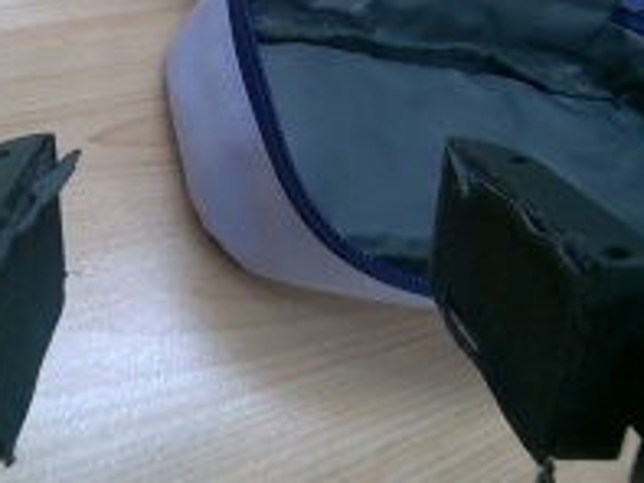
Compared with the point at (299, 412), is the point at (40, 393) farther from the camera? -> no
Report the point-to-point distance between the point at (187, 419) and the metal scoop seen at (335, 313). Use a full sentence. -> The camera can't see the metal scoop from here.
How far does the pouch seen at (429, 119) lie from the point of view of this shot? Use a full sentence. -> The distance from the camera to the pouch seen at (429, 119) is 10 in.
